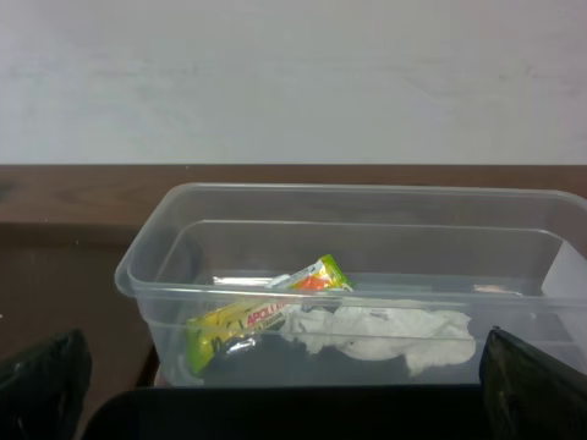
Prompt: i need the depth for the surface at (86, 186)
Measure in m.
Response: About 0.558 meters from the camera.

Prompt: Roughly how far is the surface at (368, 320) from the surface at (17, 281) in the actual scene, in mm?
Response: That's roughly 339 millimeters.

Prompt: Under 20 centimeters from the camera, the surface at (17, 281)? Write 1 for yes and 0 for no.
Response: 0

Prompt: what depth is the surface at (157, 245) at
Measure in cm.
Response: It's 27.4 centimeters away.

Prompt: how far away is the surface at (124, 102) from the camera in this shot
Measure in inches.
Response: The depth is 22.9 inches.

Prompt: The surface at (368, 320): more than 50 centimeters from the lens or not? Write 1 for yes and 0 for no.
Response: 0

